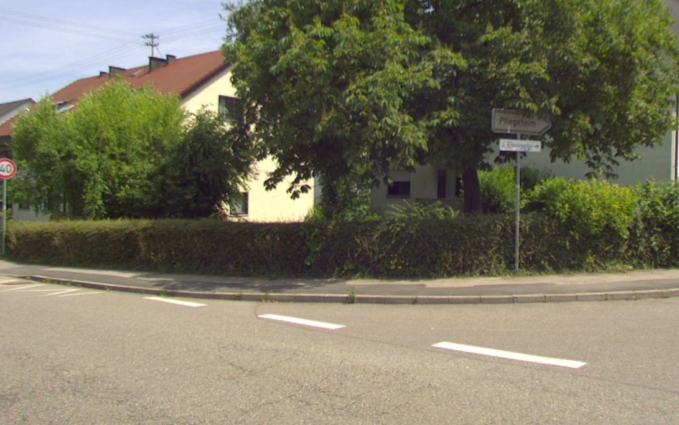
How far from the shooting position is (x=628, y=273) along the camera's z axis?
11296 millimetres

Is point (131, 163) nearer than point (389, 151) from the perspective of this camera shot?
No

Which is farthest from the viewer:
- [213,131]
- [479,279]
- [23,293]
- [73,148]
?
[213,131]

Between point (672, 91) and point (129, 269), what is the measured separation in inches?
510

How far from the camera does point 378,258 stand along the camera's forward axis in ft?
38.9

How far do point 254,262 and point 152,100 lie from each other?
17849 mm

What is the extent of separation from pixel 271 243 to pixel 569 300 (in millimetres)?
5909

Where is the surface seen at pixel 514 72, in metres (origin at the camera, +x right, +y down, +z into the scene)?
(3.16, -2.44, 10.95)

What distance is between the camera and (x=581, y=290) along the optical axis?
32.3 feet

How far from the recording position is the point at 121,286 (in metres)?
12.2

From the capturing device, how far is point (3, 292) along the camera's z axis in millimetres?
12151

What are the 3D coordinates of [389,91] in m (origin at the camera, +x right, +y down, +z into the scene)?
(0.87, -2.02, 10.57)

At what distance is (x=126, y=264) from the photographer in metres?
15.0

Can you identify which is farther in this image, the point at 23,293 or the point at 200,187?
the point at 200,187

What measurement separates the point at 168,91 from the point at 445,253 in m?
26.3

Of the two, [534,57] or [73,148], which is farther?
[73,148]

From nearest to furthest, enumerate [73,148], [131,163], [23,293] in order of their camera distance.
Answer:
[23,293]
[73,148]
[131,163]

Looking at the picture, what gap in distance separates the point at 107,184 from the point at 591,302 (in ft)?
81.6

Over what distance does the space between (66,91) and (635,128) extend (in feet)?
147

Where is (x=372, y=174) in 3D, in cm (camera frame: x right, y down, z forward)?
(66, -73, 1228)

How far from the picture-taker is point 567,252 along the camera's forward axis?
11.6m

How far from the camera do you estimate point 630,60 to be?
37.9 feet

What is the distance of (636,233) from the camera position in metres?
12.2
